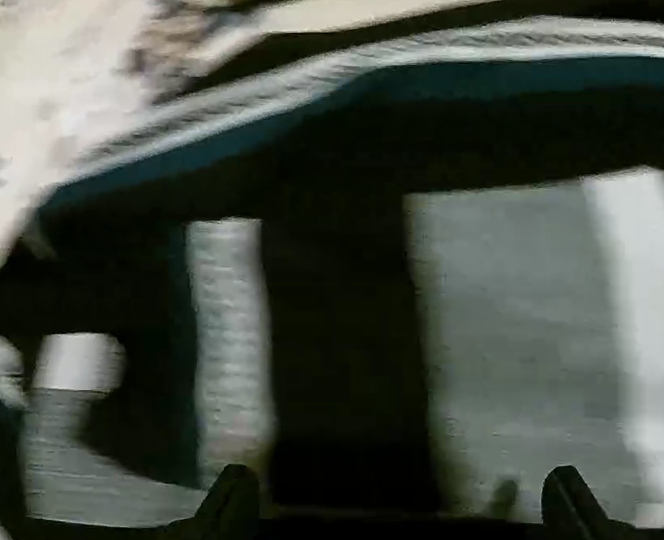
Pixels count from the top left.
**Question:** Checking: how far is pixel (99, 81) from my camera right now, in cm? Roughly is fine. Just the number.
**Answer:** 30

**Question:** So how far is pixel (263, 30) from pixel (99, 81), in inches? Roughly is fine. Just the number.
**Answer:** 5

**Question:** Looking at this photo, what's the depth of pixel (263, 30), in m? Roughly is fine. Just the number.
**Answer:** 0.26

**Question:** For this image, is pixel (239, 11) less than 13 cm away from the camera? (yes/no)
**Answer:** no

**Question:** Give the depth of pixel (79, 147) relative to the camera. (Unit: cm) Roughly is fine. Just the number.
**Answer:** 29

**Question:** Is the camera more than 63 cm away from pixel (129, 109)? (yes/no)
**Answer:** no

